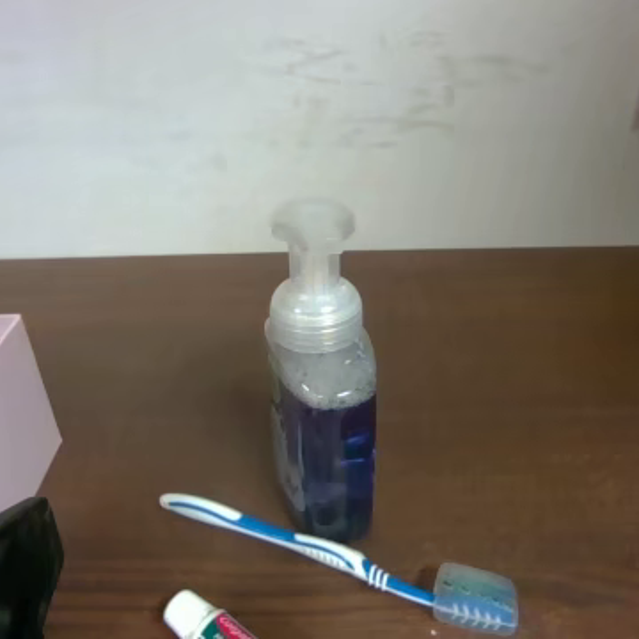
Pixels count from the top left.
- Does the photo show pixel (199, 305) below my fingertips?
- No.
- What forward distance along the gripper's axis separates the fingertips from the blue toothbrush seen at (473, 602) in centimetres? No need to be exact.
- Close to 10 cm.
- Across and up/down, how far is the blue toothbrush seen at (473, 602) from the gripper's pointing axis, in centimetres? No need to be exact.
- The gripper should go 6 cm right and 15 cm down.
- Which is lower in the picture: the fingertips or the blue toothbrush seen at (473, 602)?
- In the picture, the blue toothbrush seen at (473, 602) appears lower than the fingertips.
